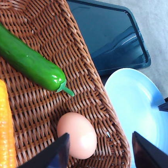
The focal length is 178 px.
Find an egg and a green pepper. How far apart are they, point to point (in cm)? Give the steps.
Egg: pixel (76, 135), depth ~ 20.8 cm
Green pepper: pixel (20, 54), depth ~ 20.7 cm
Gap in the image plane ~ 11.5 cm
Depth gap = 20.8 - 20.7 = 0.1 cm
Total distance = sqrt(gap in the image plane**2 + depth gap**2) = sqrt(11.5**2 + 0.1**2) = 11.5 cm
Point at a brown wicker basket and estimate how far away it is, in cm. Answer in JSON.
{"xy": [90, 78], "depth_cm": 23.8}
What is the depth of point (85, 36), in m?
0.34
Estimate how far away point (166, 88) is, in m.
0.49
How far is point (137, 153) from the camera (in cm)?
11.0
